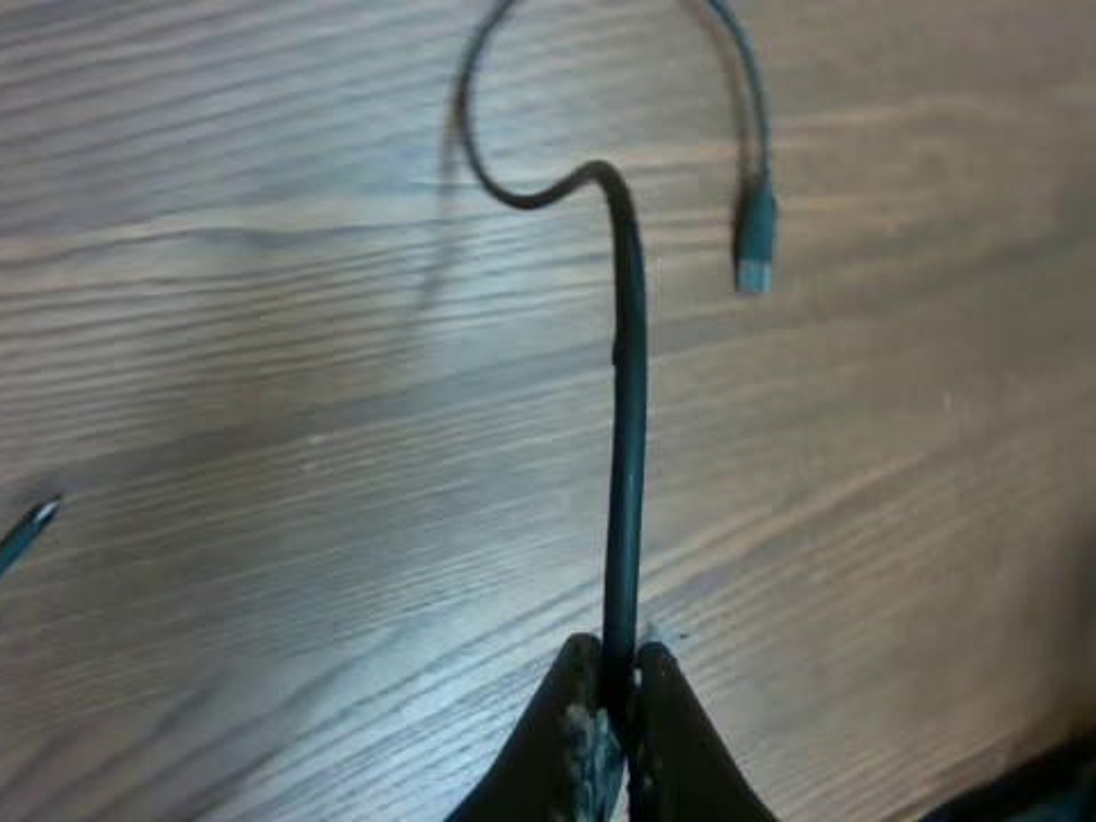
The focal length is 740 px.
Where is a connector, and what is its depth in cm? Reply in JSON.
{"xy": [759, 206], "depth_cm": 31.2}
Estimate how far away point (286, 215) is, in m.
0.255
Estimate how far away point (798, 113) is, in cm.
31.4
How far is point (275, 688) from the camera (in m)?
0.278
